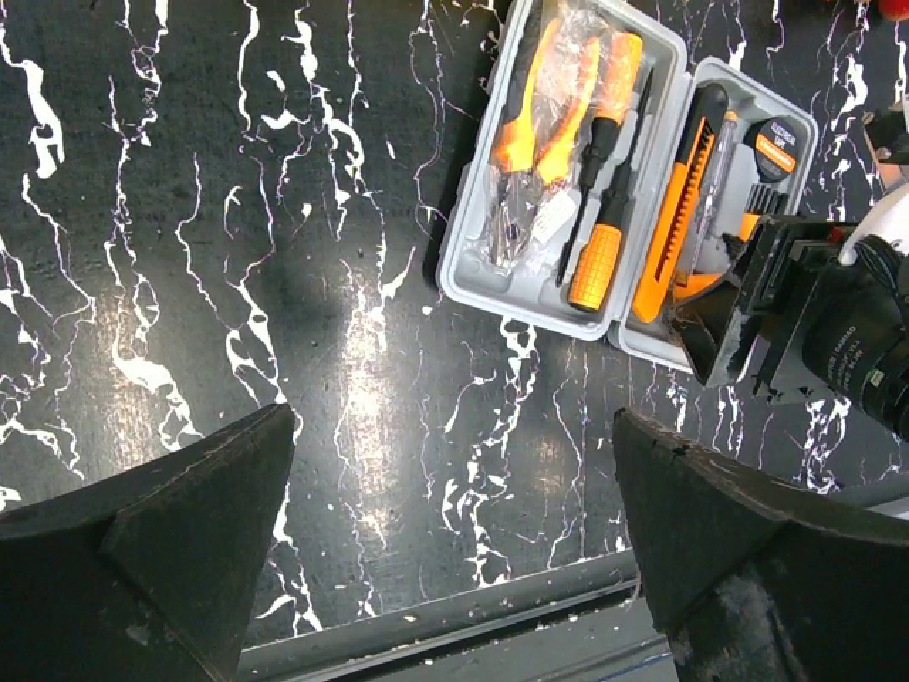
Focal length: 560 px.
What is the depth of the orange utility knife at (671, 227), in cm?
37.2
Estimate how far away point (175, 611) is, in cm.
8.7
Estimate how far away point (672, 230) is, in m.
0.369
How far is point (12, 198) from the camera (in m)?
0.259
